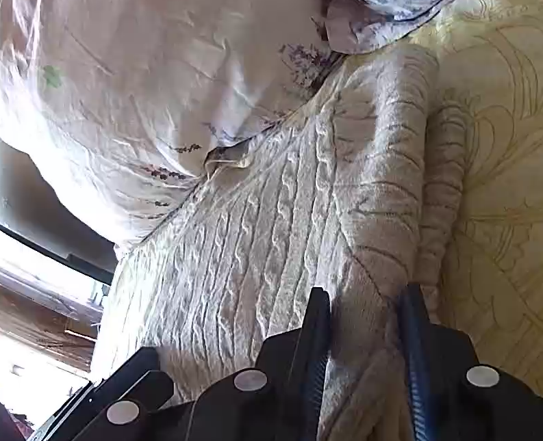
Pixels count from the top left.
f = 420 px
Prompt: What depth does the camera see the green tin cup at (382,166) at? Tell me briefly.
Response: This image doesn't seem to have a green tin cup in it.

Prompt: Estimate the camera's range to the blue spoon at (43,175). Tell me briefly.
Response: I can't find the blue spoon in this picture.

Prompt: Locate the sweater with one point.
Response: (365,228)

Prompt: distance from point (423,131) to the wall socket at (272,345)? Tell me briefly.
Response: I can't spot any wall socket.

